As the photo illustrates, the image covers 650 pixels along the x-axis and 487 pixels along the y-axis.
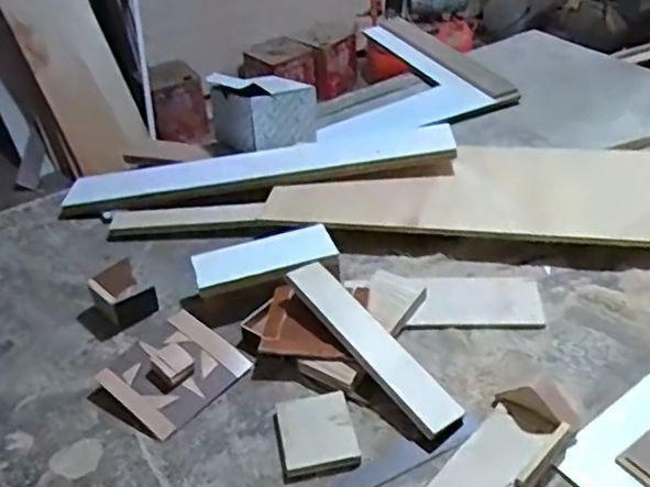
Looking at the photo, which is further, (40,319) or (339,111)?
(339,111)

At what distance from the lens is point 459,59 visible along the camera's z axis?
4.193 feet

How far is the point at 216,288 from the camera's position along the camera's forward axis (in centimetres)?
75.3

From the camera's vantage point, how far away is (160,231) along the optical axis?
897mm

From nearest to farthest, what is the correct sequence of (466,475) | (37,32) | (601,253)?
(466,475) < (601,253) < (37,32)

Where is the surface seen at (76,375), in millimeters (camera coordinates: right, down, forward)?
(-276, 146, 727)

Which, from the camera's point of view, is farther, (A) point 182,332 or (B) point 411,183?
(B) point 411,183

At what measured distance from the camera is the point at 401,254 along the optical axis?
2.736 ft

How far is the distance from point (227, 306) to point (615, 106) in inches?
32.58

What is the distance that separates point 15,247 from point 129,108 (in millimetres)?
1549

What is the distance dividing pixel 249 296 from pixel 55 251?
31.4 cm

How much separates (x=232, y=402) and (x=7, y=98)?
1922 mm

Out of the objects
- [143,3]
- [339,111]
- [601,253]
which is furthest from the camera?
[143,3]

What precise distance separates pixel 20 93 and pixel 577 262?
202.7 cm

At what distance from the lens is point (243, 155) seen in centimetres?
98.1

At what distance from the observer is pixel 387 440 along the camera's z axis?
2.029ft

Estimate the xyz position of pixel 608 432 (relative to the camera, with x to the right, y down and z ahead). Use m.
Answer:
(0.261, 0.174, 0.600)

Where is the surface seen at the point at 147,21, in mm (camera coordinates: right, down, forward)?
(-664, -832, 2477)

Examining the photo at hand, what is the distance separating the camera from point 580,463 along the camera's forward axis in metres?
0.58

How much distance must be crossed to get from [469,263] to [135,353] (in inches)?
16.06

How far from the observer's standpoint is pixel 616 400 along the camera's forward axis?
2.074 ft

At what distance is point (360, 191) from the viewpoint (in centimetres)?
88.9
